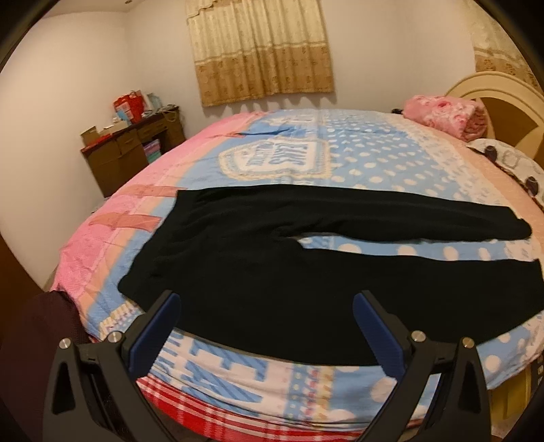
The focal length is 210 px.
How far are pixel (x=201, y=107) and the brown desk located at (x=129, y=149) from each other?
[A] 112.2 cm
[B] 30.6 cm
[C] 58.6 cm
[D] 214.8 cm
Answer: [A] 112.2 cm
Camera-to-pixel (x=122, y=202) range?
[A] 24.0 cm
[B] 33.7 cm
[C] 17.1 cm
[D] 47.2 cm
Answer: [D] 47.2 cm
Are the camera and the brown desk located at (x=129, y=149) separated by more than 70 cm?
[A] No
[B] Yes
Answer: [B] Yes
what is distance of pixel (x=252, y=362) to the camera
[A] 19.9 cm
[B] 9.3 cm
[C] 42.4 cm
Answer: [A] 19.9 cm
